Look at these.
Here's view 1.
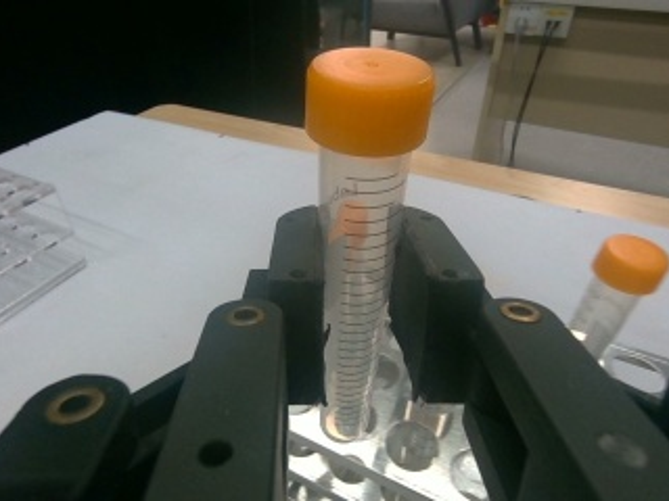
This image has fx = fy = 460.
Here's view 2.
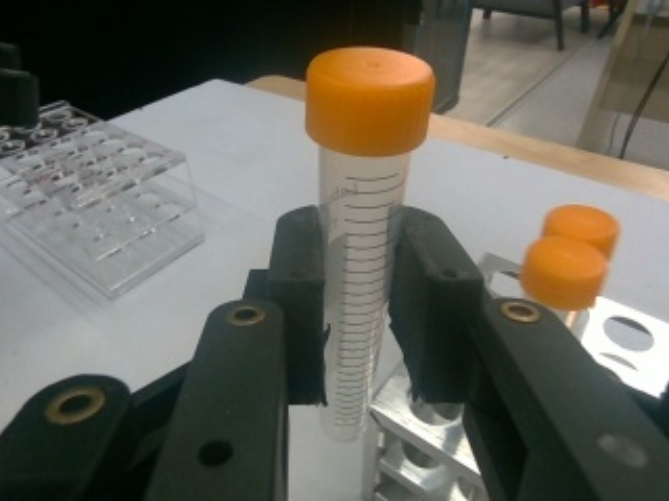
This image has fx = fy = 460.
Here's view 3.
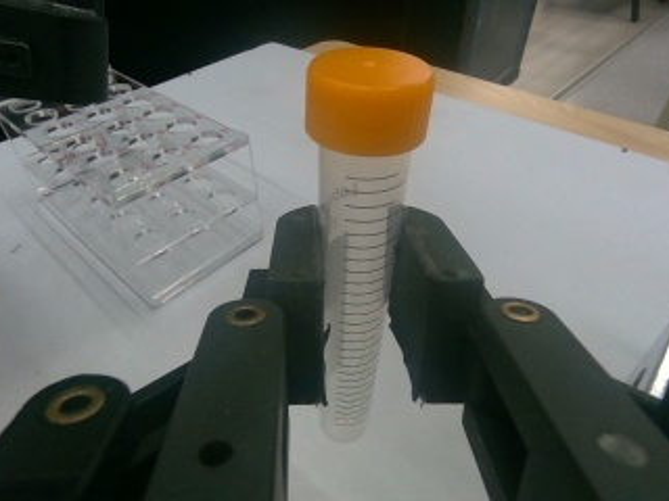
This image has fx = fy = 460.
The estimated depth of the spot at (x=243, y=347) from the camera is 61 mm.
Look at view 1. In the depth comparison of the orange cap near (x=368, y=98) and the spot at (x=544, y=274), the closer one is the orange cap near (x=368, y=98).
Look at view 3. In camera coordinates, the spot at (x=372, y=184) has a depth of 73 mm.
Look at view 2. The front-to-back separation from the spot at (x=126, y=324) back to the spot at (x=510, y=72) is 2460 mm.
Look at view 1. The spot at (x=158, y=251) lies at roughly 369 mm from the camera.
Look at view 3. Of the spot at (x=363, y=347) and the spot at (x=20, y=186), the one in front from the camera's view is the spot at (x=363, y=347).
